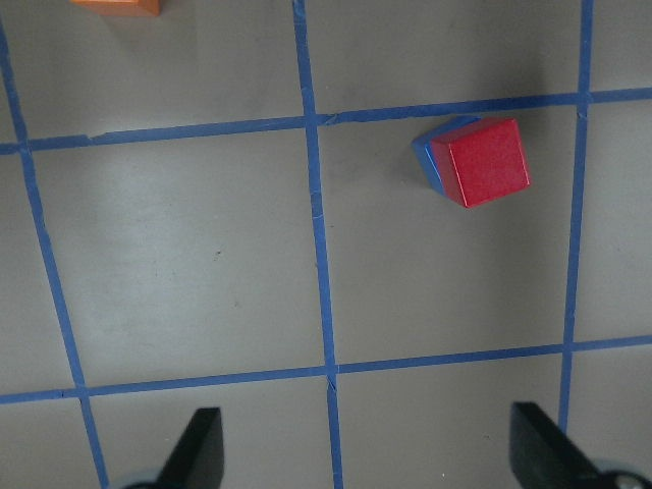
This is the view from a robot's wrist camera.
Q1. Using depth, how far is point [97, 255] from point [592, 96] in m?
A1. 0.461

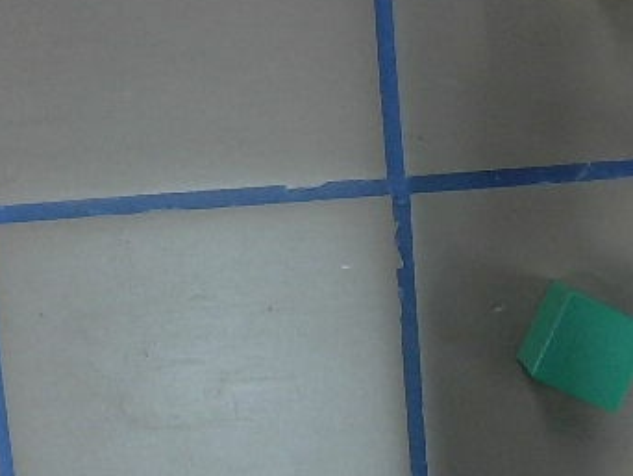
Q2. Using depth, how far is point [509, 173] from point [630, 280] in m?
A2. 0.092

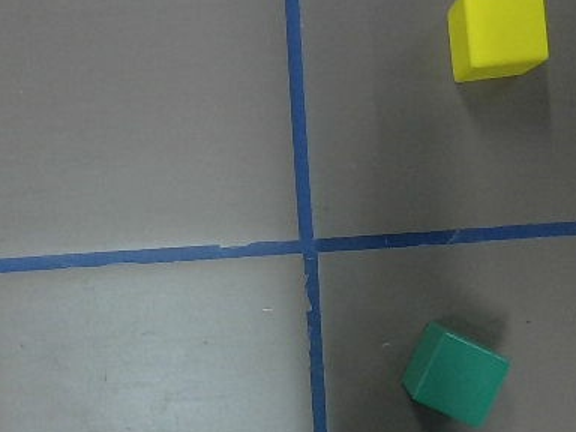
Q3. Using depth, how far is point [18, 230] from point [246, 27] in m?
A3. 0.213

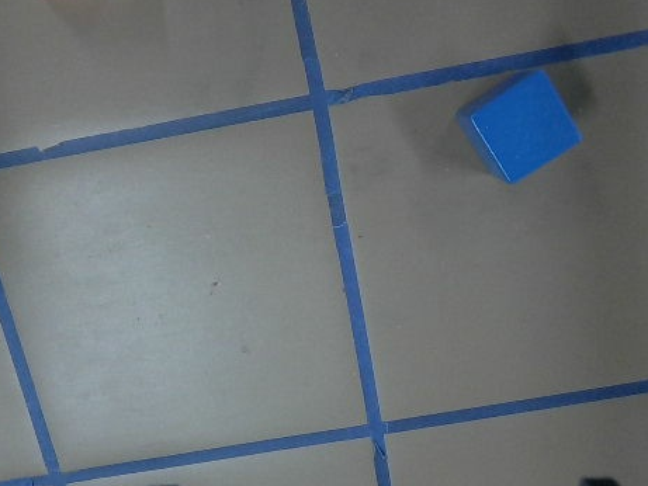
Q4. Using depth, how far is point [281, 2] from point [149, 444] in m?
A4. 0.327

